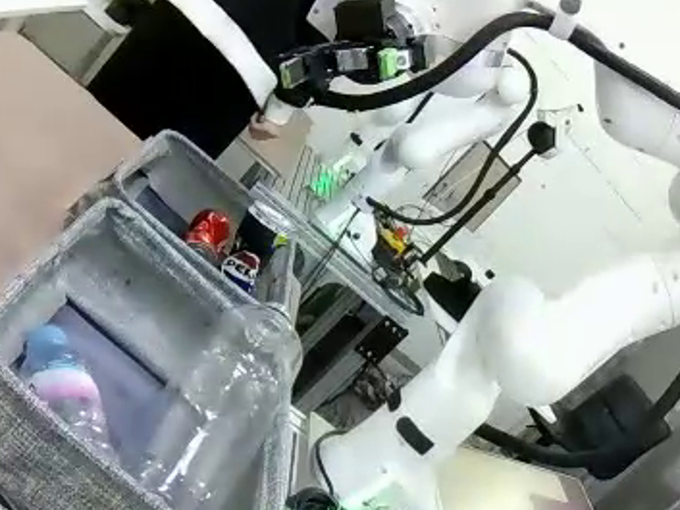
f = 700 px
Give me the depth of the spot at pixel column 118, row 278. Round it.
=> roughly 23 in
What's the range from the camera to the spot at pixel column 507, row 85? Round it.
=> roughly 70 in
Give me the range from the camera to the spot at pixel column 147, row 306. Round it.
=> roughly 24 in
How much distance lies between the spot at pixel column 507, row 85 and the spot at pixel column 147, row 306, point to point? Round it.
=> roughly 56 in
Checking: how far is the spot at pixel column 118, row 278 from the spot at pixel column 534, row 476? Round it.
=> roughly 37 in
